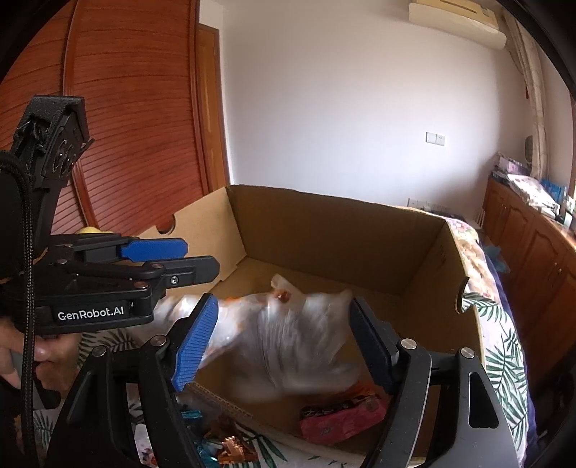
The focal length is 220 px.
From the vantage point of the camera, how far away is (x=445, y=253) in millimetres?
174

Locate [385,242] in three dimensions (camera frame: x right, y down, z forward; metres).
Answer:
(0.124, 0.005, 0.245)

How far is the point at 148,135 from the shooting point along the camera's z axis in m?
0.765

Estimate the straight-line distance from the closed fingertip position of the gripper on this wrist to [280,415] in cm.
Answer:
12.5

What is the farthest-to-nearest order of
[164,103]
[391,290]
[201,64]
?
1. [201,64]
2. [164,103]
3. [391,290]

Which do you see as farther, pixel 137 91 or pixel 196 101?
pixel 196 101

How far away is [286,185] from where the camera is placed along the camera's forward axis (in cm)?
208.5

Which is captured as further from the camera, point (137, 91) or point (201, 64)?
point (201, 64)

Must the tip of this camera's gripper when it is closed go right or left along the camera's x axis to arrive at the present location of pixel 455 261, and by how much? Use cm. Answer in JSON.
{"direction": "right", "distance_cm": 14.9}

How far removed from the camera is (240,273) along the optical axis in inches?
13.17

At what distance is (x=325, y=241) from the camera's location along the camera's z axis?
0.285 meters

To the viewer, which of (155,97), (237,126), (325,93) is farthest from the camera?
(237,126)

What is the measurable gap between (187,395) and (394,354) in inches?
8.06

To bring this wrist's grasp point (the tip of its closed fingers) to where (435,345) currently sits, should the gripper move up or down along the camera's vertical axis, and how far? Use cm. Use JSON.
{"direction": "down", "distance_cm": 4.7}

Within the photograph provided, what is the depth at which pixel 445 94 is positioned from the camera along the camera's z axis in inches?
43.37

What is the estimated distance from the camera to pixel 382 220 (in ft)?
0.774

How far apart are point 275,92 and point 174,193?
1336mm

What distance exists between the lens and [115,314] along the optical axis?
0.072m

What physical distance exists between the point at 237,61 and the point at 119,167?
167.5 cm

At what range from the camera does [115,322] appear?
2.83 inches

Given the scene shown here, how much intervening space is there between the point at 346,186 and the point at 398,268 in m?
1.748

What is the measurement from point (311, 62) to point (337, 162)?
36.47 inches

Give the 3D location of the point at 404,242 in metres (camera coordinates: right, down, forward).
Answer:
(0.145, 0.005, 0.233)

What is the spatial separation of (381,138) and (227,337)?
1849mm

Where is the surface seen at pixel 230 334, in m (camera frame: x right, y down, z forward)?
(-0.040, 0.075, 0.161)

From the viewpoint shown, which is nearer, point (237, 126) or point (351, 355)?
point (351, 355)

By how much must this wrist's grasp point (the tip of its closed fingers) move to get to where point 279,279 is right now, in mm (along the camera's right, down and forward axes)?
(-4, 17, 158)
